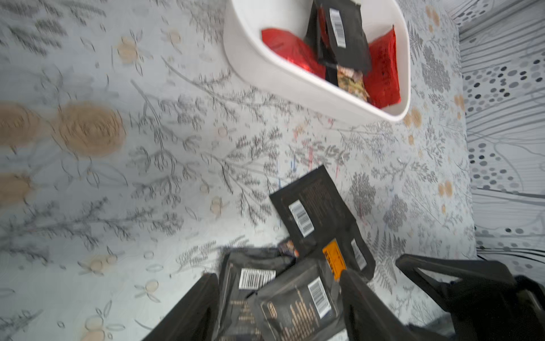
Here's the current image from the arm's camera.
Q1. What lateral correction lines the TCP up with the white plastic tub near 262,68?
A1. 0.5 inches left

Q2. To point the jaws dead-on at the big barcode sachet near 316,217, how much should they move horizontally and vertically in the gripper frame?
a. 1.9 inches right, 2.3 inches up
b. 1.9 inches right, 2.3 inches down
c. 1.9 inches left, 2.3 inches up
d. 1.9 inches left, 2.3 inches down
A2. b. 1.9 inches right, 2.3 inches down

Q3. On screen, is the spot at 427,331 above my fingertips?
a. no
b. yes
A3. a. no

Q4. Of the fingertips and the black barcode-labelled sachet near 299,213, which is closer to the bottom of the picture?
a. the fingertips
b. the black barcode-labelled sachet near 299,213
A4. a. the fingertips

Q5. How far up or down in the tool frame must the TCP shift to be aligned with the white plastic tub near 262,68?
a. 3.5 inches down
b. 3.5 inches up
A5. b. 3.5 inches up

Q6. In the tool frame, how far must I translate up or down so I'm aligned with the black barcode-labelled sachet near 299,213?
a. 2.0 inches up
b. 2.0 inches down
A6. b. 2.0 inches down

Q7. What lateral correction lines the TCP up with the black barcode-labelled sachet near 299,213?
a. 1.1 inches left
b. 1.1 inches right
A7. b. 1.1 inches right

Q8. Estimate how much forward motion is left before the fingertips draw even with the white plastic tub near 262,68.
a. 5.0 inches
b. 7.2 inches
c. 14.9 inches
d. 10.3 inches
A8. a. 5.0 inches

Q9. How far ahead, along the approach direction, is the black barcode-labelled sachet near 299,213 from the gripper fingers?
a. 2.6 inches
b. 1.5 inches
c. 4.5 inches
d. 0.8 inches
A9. c. 4.5 inches

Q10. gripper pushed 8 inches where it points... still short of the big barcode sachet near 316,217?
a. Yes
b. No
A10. b. No

